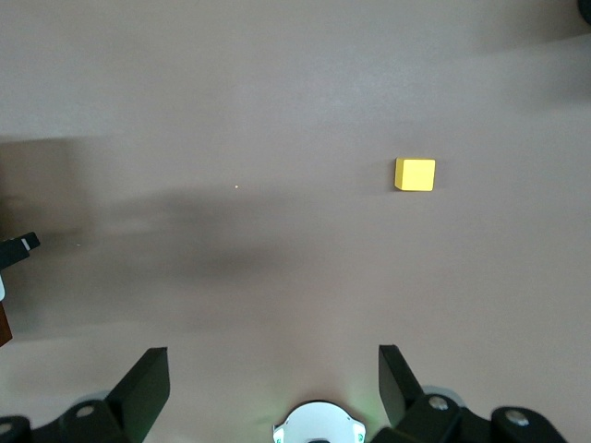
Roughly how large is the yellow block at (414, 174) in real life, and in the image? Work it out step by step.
Real span ≈ 6.0 cm
Opposite edges: (395, 174), (434, 174)
Span in pixels = 434 - 395 = 39 px
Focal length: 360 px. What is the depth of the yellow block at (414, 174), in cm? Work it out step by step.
Depth = focal length × real span / span in pixels = 360 × 6.0 / 39 = 55.4 cm
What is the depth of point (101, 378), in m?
0.72
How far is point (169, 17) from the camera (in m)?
0.55
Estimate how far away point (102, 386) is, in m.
0.72
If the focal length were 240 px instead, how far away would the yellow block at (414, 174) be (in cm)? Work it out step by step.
Depth = focal length × real span / span in pixels = 240 × 6.0 / 39 = 36.9 cm
